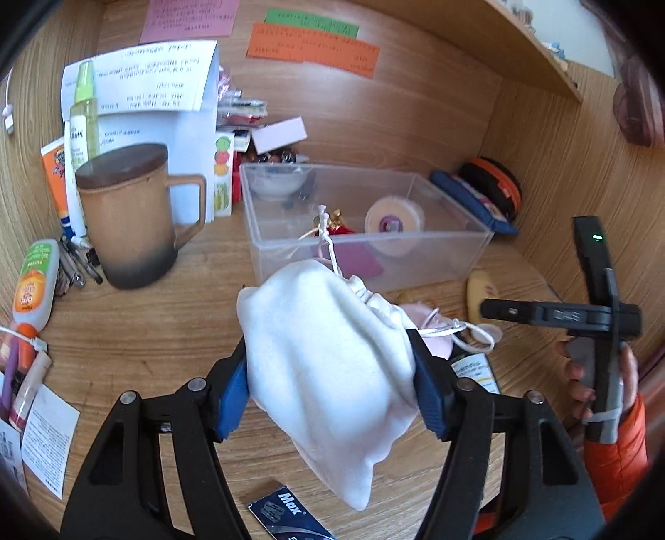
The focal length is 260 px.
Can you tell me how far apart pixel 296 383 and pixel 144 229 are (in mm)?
173

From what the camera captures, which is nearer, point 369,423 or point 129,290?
point 369,423

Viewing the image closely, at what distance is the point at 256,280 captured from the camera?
228mm

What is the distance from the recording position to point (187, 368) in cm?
15.2

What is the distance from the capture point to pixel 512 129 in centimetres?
38.5

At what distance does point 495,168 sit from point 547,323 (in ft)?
1.29

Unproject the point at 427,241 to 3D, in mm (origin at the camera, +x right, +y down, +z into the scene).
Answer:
(85, -26, 216)

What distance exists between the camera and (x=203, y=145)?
0.759 feet

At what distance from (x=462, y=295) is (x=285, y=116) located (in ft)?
1.19

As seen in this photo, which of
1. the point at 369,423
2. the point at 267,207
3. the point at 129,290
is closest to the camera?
the point at 369,423

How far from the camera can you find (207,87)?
181 millimetres

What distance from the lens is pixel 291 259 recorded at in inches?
6.84

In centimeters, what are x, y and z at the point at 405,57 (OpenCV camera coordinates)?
(12.8, -37.0, 31.7)

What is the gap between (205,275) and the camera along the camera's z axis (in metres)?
0.22

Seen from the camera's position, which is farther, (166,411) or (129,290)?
(129,290)

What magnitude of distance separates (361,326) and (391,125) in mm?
435

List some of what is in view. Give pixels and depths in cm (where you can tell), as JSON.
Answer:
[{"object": "tape roll", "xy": [392, 221], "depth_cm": 28.1}, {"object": "spray bottle", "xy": [85, 112]}, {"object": "white drawstring pouch", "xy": [328, 365], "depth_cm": 8.7}, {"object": "clear plastic box", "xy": [374, 249]}, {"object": "brown lidded mug", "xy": [132, 216], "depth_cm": 14.7}, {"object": "small bowl", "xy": [278, 183], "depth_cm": 28.8}]

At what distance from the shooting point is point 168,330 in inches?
6.66
